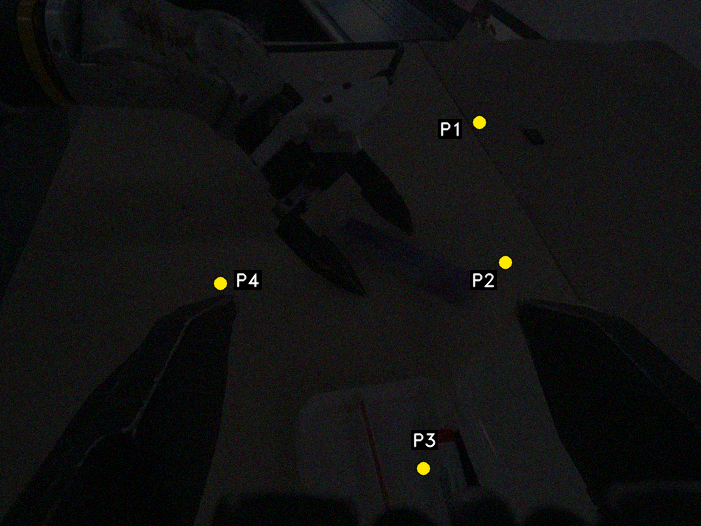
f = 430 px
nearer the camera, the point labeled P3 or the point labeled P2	The point labeled P3.
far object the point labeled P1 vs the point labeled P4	The point labeled P1.
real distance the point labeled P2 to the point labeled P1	20.5cm.
